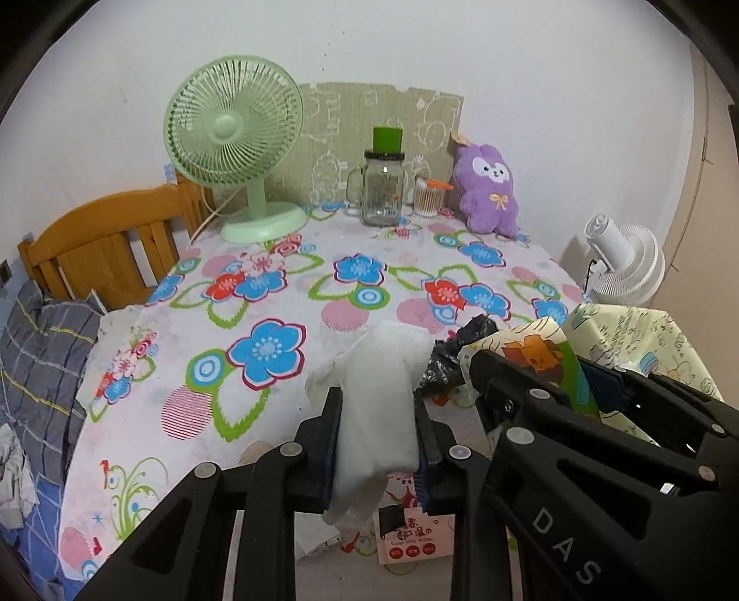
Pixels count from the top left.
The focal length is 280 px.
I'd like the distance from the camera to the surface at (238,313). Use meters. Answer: Roughly 0.314 meters.
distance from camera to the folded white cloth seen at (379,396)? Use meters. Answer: The camera is 0.089 meters from the folded white cloth seen at (379,396).
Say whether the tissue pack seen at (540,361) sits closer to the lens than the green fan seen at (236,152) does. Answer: Yes.
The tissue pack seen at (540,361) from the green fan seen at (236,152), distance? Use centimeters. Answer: Somewhere around 42.1 centimeters.
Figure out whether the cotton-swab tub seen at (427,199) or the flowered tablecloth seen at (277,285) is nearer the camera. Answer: The flowered tablecloth, it seems.
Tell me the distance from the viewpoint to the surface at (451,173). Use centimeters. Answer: It's about 57.8 centimeters away.
